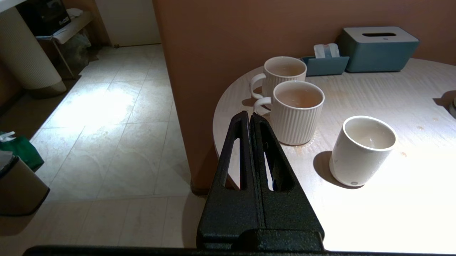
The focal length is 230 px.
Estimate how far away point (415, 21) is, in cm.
68.4
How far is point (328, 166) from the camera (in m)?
0.42
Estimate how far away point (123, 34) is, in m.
2.49
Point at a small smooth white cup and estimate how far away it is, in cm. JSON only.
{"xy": [282, 62], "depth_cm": 55.1}
